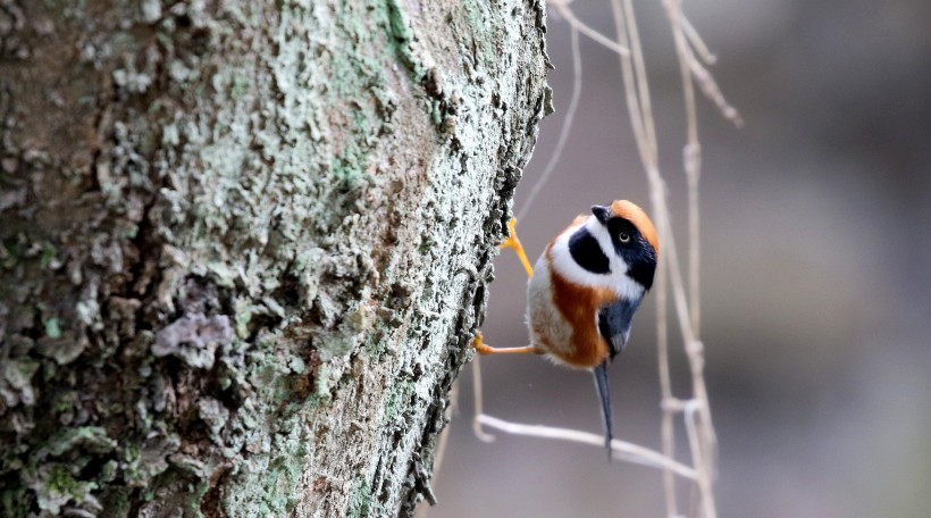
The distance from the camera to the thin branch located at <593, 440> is 409 millimeters.
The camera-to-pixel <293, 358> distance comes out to 274 millimeters.
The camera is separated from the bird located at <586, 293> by 462 millimeters.
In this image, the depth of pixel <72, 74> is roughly 251 millimeters.
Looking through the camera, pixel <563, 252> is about 465 millimeters away.
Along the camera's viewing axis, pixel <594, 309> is 465 millimeters out.
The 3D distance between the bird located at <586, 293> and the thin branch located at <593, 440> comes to 71 millimeters.
